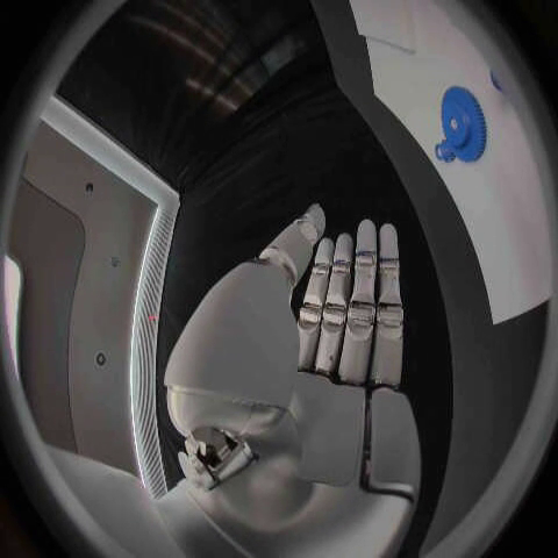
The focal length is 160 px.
Prompt: In three-dimensional space, how far apart are the spot at (154, 280) and the spot at (222, 220)? No need to be exact. Say it as you would aloud.
Response: three feet

Prompt: Camera distance of the spot at (154, 280)? No need to be exact. Say it as you would aloud.
Response: four feet

Prompt: How far off is the spot at (366, 156) from the spot at (190, 195)? No need to be exact. Say it as you would aloud.
Response: five feet

Prompt: Check whether the distance from the camera to the spot at (223, 170) exceeds 6 feet. (Y/N)
Response: N

Prompt: how about the spot at (158, 256), is it farther than 2 feet from the camera
(Y/N)
Response: Y

Prompt: Where along the depth axis is the spot at (190, 195), counting from the camera? No need to be exact. Say it as you would aloud.
Response: four feet

Prompt: What depth does the camera see the spot at (162, 215) at? No need to be exact. Say it as you would aloud.
Response: four feet

Prompt: The spot at (222, 220): less than 1 foot from camera? (Y/N)
Response: N

